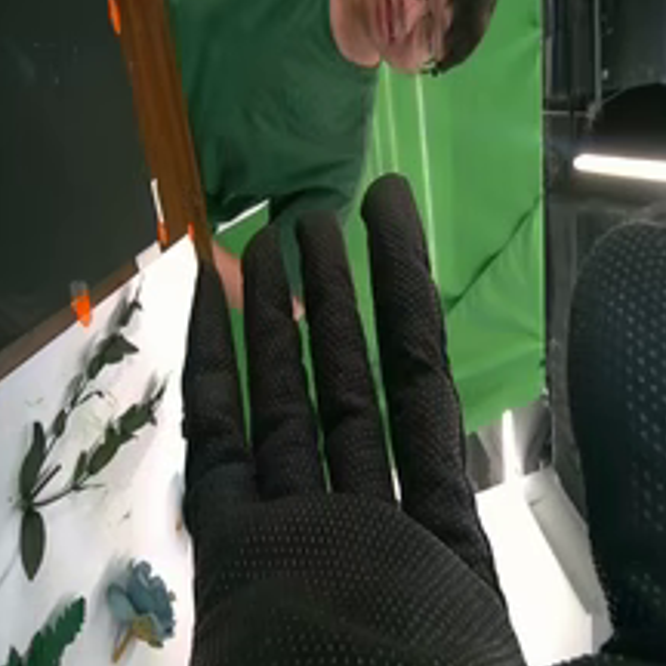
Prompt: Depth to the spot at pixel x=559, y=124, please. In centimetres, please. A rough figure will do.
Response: Approximately 264 cm

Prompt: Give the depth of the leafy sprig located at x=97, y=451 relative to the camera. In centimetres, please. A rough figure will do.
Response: Approximately 22 cm

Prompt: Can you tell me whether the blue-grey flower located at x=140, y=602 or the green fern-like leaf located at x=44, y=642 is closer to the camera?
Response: The green fern-like leaf

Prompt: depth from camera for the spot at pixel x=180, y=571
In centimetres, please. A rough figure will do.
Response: Approximately 29 cm

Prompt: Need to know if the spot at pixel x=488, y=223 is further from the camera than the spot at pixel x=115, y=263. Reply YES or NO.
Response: YES

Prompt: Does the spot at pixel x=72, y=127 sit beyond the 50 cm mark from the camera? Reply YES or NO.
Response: NO

